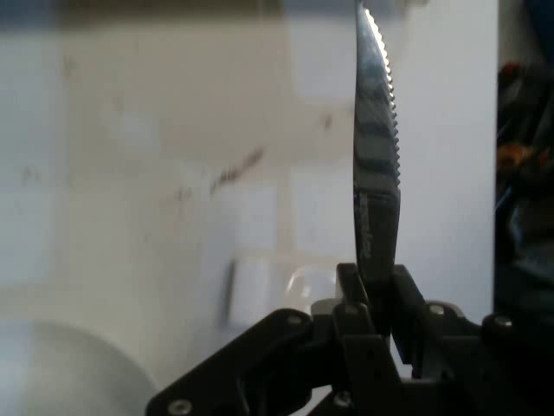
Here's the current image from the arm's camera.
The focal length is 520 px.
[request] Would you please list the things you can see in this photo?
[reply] Serrated knife, black gripper, white surface, pale round object
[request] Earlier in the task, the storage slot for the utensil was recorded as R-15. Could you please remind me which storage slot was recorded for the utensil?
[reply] The storage slot recorded for the utensil was R-15.
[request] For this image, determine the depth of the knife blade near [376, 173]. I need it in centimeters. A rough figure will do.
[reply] approx. 17 cm
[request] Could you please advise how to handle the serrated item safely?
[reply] Move slowly, keeping the edge away from people.
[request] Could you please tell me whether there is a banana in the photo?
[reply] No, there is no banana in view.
